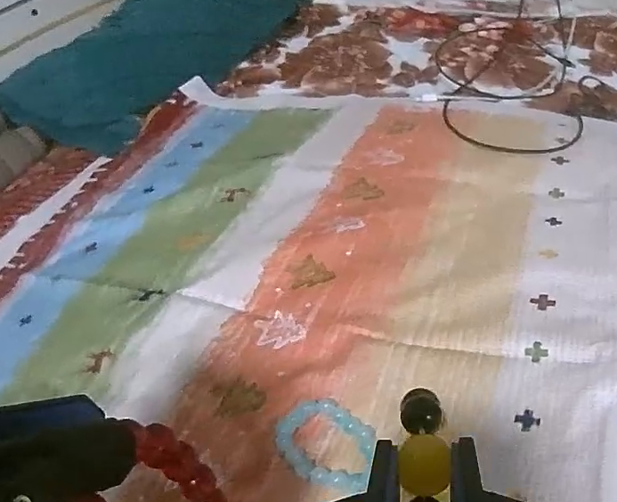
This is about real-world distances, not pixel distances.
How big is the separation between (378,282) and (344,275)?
3.0 cm

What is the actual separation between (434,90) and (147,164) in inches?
15.78

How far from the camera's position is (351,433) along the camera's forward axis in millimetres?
325

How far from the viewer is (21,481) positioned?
0.101 metres

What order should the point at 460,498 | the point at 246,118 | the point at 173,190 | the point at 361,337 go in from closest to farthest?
1. the point at 460,498
2. the point at 361,337
3. the point at 173,190
4. the point at 246,118

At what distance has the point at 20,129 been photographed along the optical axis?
2.669 ft

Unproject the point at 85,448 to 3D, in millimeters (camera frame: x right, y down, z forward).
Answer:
(-57, 45, 120)

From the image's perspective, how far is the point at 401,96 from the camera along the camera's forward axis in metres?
0.741

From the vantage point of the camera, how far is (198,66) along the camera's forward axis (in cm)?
85.8

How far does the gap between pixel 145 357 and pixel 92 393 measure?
52 millimetres

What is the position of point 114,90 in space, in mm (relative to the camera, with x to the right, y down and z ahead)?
(-315, -256, 809)

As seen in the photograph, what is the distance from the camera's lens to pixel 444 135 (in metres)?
0.622

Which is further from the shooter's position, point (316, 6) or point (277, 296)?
point (316, 6)

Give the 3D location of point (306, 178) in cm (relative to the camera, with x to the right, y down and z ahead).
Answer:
(-0.3, -7.7, 58.6)

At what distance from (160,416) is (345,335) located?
0.475 feet

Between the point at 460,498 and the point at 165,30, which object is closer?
the point at 460,498

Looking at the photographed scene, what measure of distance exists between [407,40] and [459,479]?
888 mm

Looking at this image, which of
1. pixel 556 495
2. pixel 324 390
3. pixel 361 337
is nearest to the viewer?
pixel 556 495

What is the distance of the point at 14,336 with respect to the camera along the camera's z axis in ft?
1.536

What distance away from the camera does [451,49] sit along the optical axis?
82.4cm

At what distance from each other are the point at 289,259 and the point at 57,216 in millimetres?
352

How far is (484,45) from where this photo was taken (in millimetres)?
821

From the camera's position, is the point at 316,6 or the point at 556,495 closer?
the point at 556,495
